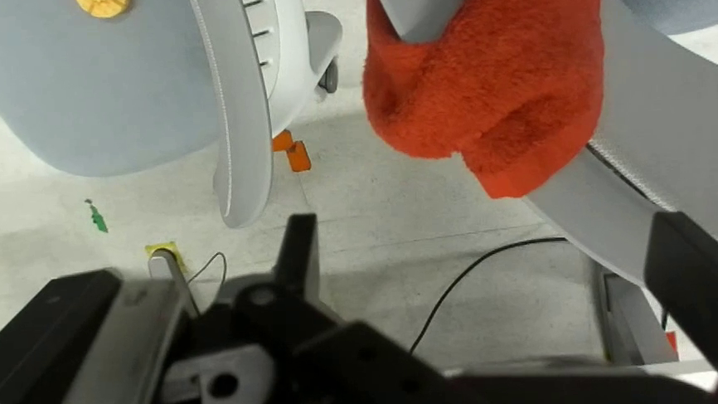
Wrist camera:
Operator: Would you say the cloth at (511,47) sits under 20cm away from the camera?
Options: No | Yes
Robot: No
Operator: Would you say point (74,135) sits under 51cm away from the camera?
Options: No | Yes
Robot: No
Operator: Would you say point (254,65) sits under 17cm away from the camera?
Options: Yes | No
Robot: No
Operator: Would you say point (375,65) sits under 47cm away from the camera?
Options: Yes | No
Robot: Yes
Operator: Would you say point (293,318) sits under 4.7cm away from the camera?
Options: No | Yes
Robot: No
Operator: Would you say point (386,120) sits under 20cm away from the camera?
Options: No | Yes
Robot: No
